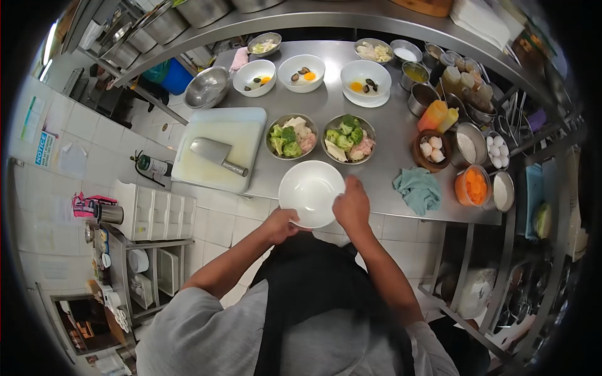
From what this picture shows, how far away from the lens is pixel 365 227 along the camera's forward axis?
1.397 ft

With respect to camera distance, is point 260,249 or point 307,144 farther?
point 307,144

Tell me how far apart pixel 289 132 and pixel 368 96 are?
1.062 ft

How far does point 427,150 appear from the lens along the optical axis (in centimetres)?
52.5

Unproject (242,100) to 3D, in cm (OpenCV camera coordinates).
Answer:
(-25.8, -37.6, 78.5)

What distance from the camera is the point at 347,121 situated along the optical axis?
0.560 meters

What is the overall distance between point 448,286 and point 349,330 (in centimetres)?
148.5

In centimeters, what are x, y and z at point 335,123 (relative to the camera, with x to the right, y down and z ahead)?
(12.1, -20.4, 62.6)

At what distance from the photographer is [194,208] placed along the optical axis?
5.148 feet

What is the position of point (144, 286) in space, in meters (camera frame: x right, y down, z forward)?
(-1.146, 0.758, 0.911)

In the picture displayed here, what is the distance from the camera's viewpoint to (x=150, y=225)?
3.463ft

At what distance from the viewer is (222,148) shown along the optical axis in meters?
0.678

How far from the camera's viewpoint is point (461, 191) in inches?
18.80

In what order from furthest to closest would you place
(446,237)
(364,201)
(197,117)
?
(446,237) > (197,117) > (364,201)

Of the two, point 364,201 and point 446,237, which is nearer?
point 364,201

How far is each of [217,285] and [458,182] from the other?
770 millimetres

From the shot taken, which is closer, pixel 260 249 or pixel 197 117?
pixel 260 249

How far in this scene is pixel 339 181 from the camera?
0.571 meters

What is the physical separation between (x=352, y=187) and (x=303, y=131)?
0.866 feet

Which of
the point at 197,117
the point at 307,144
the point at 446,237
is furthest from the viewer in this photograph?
the point at 446,237

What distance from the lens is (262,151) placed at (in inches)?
27.40

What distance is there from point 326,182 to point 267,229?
0.226 meters

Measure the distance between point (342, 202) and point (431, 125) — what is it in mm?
422
